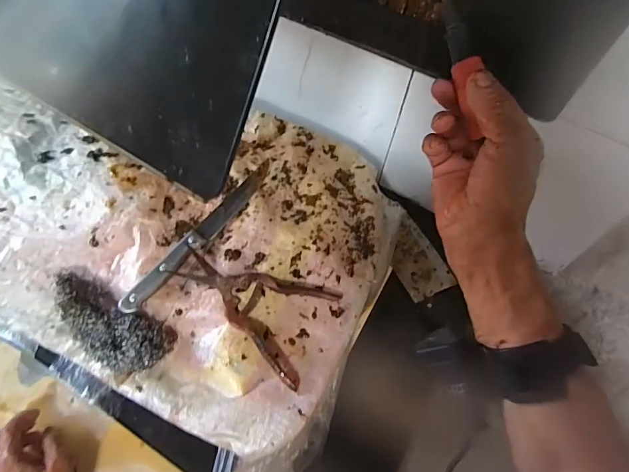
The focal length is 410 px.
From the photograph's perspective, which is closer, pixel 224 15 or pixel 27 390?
pixel 27 390

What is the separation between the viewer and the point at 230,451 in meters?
0.406

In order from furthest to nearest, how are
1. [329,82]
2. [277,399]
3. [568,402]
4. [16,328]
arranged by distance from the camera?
[329,82], [16,328], [277,399], [568,402]

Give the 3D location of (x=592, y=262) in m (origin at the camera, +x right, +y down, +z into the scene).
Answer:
(0.427, 0.041, 0.633)

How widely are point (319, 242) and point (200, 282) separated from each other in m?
0.148

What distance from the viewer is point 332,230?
20.32 inches

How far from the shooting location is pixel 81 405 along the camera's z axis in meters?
0.428

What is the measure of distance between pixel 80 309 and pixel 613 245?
701 mm

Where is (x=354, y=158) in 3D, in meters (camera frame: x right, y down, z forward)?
(0.059, -0.115, 0.606)

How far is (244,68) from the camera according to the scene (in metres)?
0.855

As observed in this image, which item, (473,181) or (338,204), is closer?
(473,181)

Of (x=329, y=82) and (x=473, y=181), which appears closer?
(x=473, y=181)

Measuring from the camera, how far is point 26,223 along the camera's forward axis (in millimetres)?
478

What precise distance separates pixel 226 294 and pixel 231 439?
0.142m

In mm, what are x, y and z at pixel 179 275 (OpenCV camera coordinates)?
(-153, 44, 456)

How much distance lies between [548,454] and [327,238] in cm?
31.3

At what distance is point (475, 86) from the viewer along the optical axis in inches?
10.66

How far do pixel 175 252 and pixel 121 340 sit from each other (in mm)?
108

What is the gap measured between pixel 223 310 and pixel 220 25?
645 millimetres

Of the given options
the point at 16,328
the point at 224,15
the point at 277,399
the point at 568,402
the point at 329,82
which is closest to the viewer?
the point at 568,402

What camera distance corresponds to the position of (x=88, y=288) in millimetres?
449

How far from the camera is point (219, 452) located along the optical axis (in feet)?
1.321

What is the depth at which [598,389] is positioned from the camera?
25.6 centimetres
